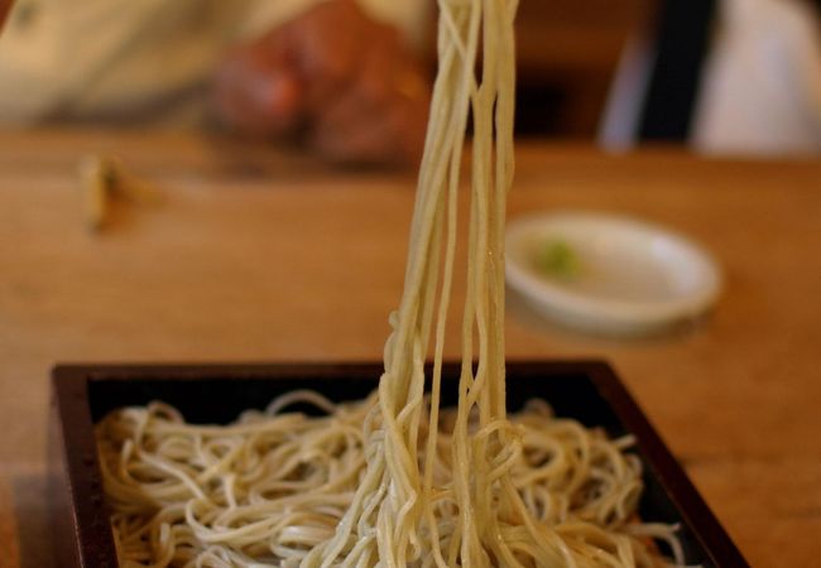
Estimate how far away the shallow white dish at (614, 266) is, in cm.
99.8
